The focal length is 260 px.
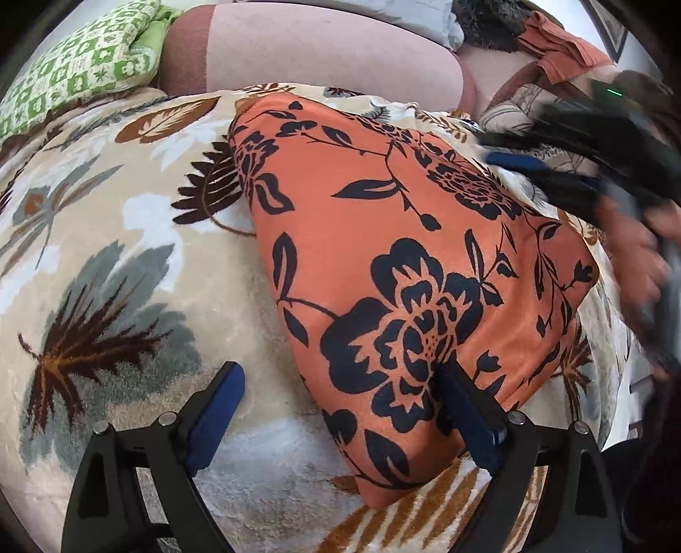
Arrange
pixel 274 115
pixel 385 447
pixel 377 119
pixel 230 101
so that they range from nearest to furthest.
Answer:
pixel 385 447, pixel 274 115, pixel 230 101, pixel 377 119

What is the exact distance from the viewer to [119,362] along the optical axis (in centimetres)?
9.6

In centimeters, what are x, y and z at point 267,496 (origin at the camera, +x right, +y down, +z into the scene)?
(-3.1, 8.7, 8.3)

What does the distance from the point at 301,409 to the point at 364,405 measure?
4.1cm

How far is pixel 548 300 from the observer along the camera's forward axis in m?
0.124

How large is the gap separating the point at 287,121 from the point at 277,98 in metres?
0.046

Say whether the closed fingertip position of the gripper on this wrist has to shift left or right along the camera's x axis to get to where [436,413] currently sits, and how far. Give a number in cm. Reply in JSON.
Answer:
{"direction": "right", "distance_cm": 3.8}

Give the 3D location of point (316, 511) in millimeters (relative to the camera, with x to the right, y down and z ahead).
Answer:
(-10, 96, 85)

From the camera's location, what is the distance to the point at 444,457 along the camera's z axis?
0.083 metres

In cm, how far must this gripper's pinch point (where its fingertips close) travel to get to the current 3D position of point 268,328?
4.0

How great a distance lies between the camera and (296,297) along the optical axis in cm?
10.4

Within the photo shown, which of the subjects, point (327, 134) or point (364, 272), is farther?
point (327, 134)

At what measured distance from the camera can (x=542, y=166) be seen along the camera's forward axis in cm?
15.1

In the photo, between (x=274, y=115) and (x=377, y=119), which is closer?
(x=274, y=115)

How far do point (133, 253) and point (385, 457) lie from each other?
0.180 meters

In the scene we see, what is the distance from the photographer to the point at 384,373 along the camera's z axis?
0.088m

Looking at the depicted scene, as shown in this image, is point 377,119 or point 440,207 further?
point 377,119

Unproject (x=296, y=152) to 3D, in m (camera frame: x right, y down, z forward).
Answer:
(-0.023, -0.077, 0.127)

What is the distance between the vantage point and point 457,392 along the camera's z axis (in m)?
0.086

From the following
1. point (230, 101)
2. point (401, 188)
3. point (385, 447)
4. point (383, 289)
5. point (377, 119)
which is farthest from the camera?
point (377, 119)

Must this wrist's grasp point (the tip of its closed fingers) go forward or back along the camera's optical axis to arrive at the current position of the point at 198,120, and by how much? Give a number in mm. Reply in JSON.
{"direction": "forward", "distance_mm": 103}

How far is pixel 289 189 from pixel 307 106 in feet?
0.347

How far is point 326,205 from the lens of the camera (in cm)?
11.2

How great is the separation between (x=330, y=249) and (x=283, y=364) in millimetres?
60

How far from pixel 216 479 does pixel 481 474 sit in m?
0.135

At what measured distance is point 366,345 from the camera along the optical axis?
9.1cm

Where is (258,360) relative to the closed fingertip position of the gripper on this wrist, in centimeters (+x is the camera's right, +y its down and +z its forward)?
(-3.9, -0.2, -1.0)
